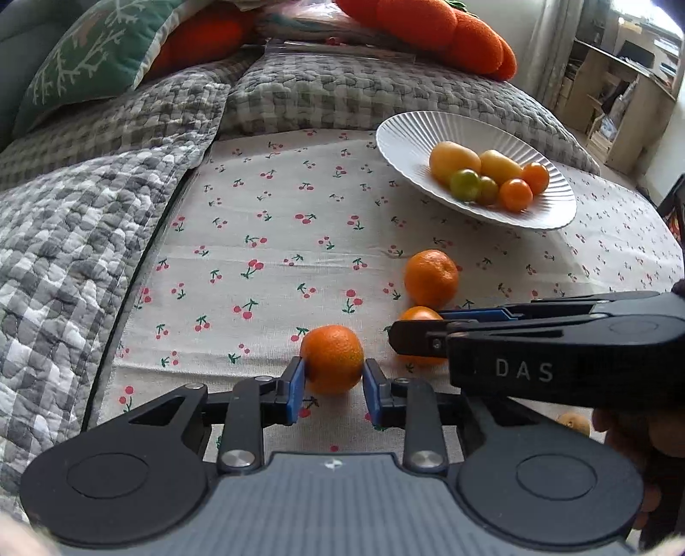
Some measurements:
From where this photo was taken, how far away is pixel x=152, y=269 (m)? Roughly is fine. Digits only.

0.22

Which lies at the greater depth: pixel x=293, y=202 or pixel x=260, y=63?

pixel x=260, y=63

Which has the larger depth value, pixel x=423, y=65 or pixel x=370, y=276?

pixel x=423, y=65

please estimate depth for pixel x=109, y=194
Report lengths in m. Roughly is fine. Digits only.

0.21

Now find how far pixel x=293, y=202 is from pixel x=260, y=63. Report lengths in m. Roughly is fine. Digits only.

0.31

